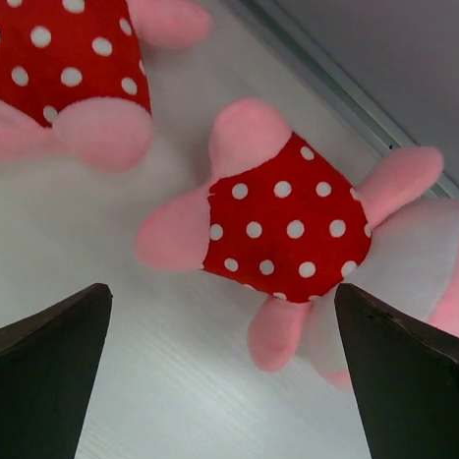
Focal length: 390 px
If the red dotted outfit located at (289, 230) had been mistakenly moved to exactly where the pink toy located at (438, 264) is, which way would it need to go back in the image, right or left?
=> Left.
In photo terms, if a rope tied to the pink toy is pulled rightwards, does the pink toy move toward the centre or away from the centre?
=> Away from the centre.
